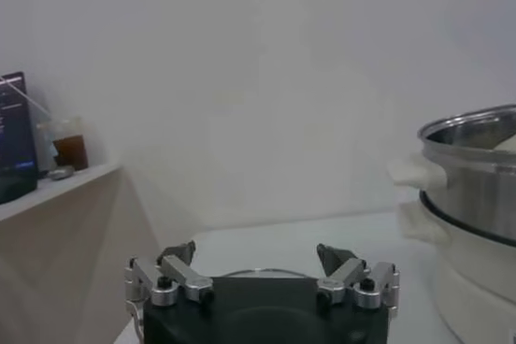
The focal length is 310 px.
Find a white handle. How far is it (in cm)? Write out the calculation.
Position in the image: (415, 172)
Edge pixels: (387, 166), (446, 176)
Size in the image = √((446 − 387)² + (176 − 166)²) = 60 px
True size ≈ 5.7 cm
Distance = focal length × true size / size in the image = 310 × 5.7 / 60 = 29.4 cm
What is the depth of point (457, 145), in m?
0.38
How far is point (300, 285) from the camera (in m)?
0.16
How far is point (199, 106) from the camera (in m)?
0.70
